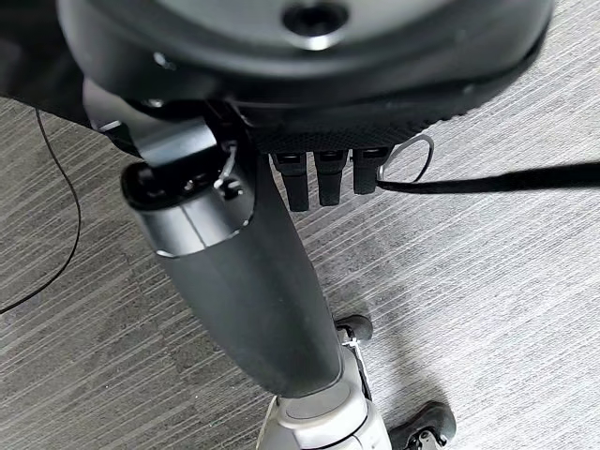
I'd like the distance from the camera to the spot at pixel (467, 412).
21 in
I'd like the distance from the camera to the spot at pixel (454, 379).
21 in
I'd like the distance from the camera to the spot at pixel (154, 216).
2 in
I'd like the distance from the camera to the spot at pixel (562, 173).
4 in
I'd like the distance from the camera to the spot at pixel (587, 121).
21 in
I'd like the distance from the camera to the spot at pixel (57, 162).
28 in
